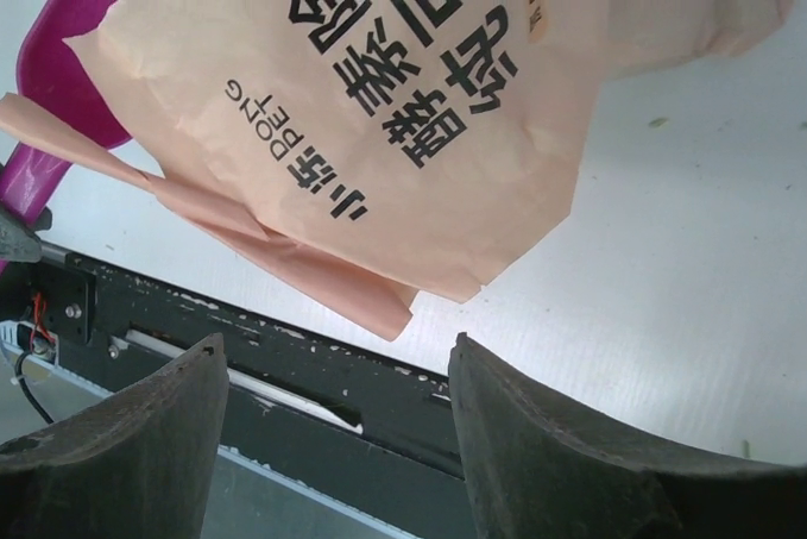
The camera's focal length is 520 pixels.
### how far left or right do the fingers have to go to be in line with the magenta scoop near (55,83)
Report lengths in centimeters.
12.7 left

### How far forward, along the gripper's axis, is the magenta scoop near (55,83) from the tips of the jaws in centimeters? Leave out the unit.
13.3

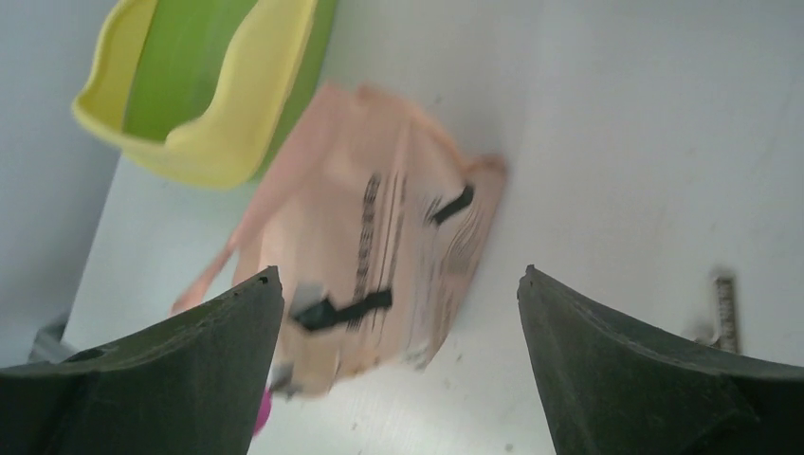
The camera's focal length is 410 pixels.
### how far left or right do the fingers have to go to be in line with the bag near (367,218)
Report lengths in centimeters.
2.4 left

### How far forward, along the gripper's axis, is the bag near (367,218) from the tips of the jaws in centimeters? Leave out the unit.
10.1

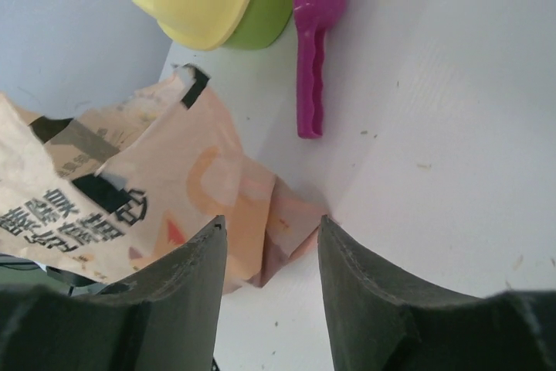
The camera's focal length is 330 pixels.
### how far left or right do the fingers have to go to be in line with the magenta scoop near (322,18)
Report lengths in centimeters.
4.9 right

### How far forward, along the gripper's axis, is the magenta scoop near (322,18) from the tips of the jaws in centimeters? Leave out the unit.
25.9

